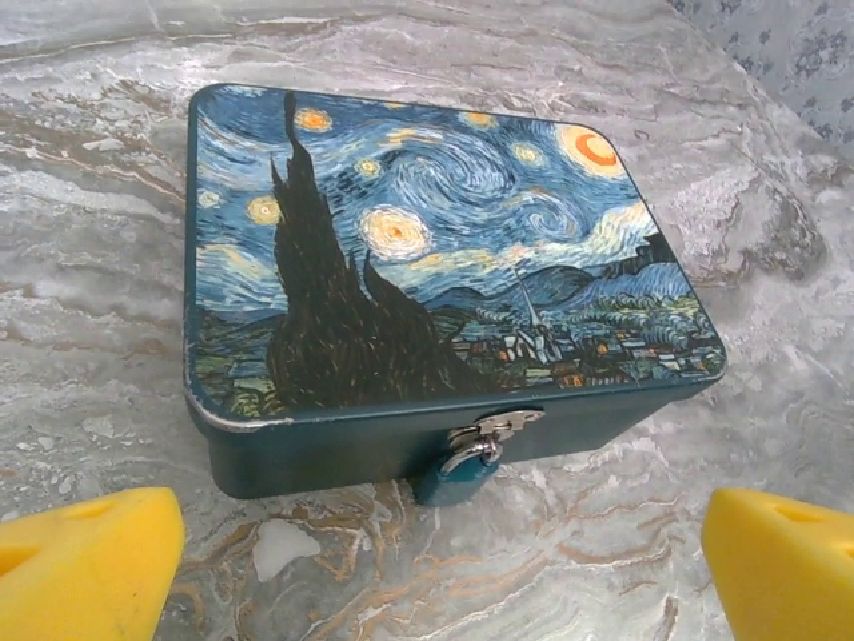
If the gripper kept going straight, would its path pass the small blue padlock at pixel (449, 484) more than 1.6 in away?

yep

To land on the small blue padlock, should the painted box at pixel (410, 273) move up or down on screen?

down

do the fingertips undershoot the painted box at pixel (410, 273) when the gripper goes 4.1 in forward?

nope

